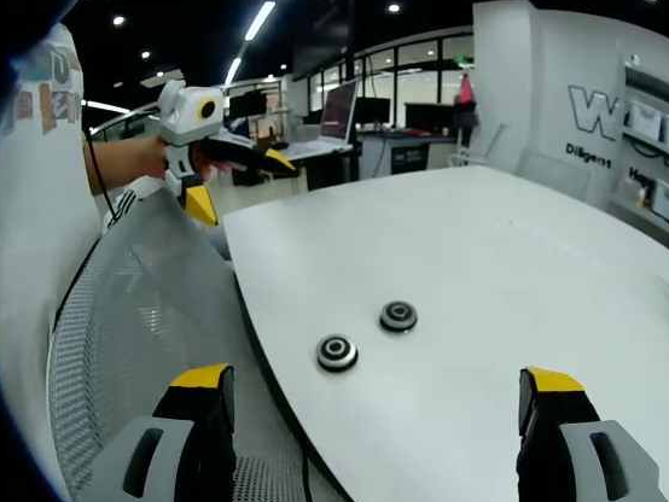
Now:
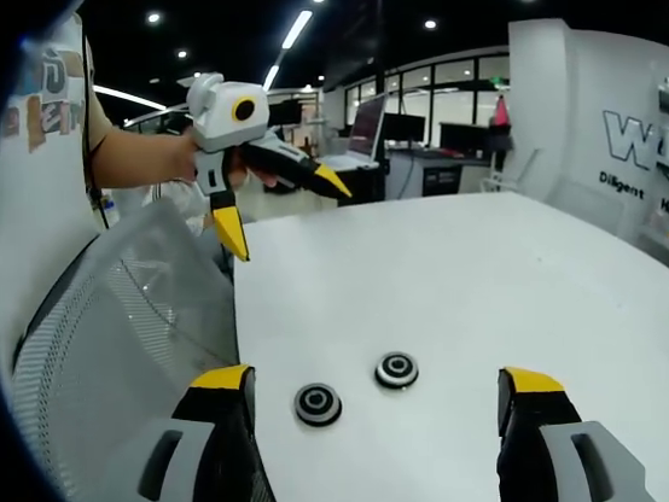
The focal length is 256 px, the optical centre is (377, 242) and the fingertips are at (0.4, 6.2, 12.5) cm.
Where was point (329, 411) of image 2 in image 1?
[347, 357]
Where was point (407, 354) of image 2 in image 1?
[406, 302]
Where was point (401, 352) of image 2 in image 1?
[401, 301]
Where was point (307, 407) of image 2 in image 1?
[328, 354]
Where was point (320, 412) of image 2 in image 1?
[340, 357]
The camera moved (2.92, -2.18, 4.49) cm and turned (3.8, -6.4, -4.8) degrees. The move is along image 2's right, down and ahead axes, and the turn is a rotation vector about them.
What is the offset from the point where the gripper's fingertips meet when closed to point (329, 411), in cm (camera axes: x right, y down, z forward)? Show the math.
Same point in image 1: (347, 357)
Lens distortion: too large to triangulate
Depth by eye ≈ 18.6 cm
Right of the camera ≈ -4.3 cm
Down from the camera ≈ 14.9 cm
Offset = (right, down, depth) - fingertips = (-4.3, 14.9, 18.6) - (0.4, 6.2, 12.5) = (-4.7, 8.7, 6.1) cm
Would closing now pinch that exact spot? no
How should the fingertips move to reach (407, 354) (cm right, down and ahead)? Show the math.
Same point in image 1: (406, 302)
Lens distortion: too large to triangulate
Depth by eye ≈ 25.1 cm
Right of the camera ≈ 3.1 cm
Down from the camera ≈ 11.8 cm
Offset = (right, down, depth) - fingertips = (3.1, 11.8, 25.1) - (0.4, 6.2, 12.5) = (2.7, 5.6, 12.6) cm
Would closing now pinch that exact spot? no
